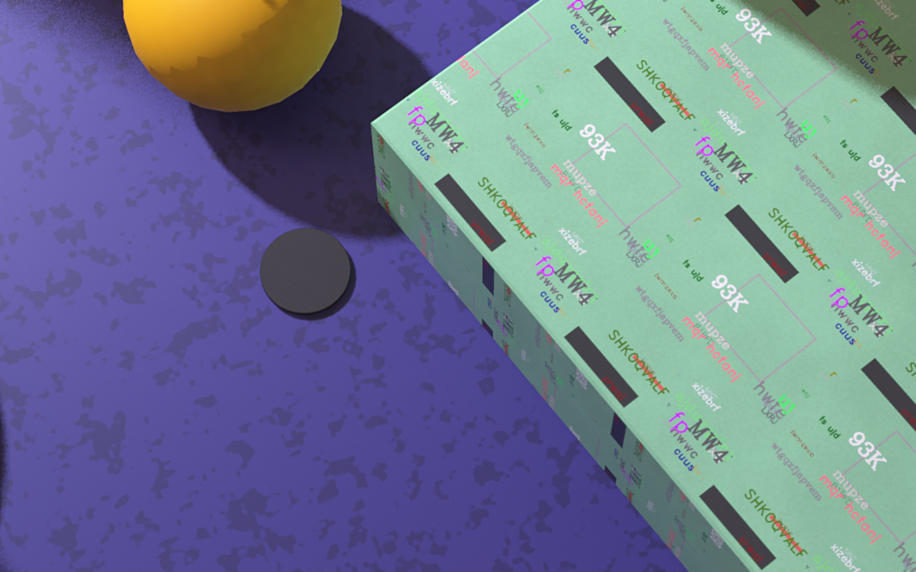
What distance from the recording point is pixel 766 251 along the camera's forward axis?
2.264 ft

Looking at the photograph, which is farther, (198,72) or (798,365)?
(198,72)

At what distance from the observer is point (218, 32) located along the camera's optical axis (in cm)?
72.0

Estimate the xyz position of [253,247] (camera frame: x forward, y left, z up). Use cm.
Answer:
(75.3, 5.7, 1.1)

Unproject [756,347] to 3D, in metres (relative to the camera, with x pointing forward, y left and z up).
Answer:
(0.682, -0.075, -0.015)

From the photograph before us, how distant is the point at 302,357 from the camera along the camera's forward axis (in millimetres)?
742

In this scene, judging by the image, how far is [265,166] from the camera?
2.496ft

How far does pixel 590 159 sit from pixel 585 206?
0.013 metres

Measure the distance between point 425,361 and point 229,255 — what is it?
0.063 m

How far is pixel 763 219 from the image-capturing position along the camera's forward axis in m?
0.693

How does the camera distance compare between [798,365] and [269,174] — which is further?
[269,174]

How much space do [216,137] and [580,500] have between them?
0.146m

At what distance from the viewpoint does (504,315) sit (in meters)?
0.713

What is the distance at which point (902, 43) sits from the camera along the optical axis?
2.326ft

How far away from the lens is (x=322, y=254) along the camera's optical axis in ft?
2.461

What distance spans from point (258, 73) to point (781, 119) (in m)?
0.141
